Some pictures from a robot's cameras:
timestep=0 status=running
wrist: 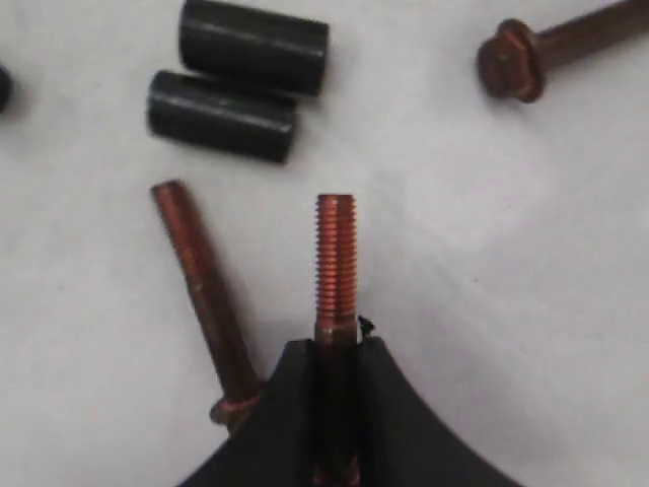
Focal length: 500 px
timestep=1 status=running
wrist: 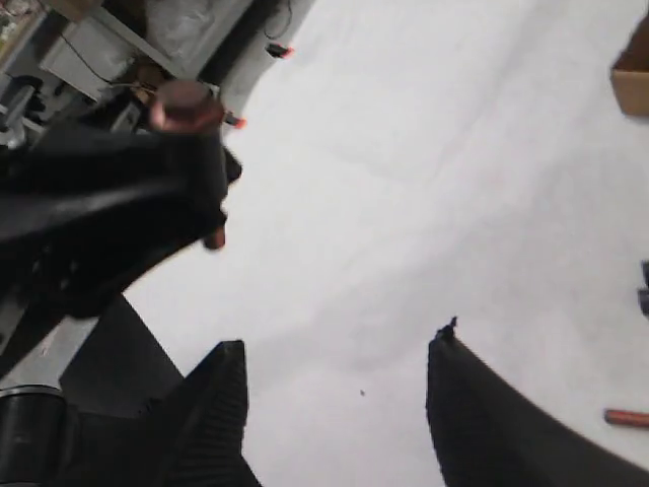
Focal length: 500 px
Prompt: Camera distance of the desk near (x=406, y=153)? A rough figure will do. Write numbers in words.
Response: fifty-one centimetres

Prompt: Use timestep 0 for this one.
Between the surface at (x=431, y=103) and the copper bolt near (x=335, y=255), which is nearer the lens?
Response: the copper bolt near (x=335, y=255)

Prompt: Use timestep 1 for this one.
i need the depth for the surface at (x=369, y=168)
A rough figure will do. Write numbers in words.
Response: fifty-three centimetres

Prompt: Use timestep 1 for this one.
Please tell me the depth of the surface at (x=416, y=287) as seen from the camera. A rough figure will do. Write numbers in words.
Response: forty-three centimetres

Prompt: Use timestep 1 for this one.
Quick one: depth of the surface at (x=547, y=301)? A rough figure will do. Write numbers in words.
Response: thirty-six centimetres

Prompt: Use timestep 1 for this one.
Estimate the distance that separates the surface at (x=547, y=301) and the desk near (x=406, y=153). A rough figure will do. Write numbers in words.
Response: twenty-one centimetres

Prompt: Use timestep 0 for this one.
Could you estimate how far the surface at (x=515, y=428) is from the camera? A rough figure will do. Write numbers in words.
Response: seventeen centimetres

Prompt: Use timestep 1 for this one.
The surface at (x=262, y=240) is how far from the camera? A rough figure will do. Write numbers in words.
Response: fifty-nine centimetres

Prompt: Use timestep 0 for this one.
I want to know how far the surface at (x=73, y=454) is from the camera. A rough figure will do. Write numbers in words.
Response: sixteen centimetres

